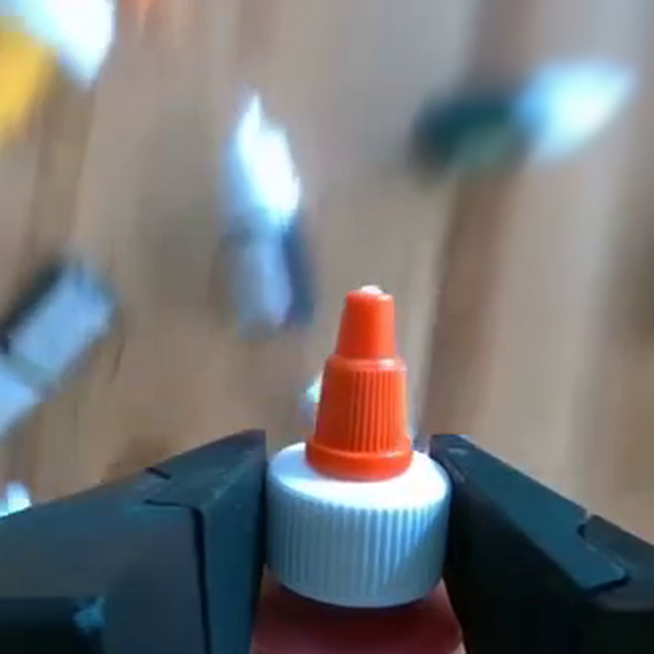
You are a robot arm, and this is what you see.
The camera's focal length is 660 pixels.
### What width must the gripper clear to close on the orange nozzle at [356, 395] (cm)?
About 1.2 cm.

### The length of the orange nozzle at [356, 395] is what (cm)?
About 2.6 cm.

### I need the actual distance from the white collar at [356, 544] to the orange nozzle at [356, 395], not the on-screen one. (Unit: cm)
About 1.9 cm.

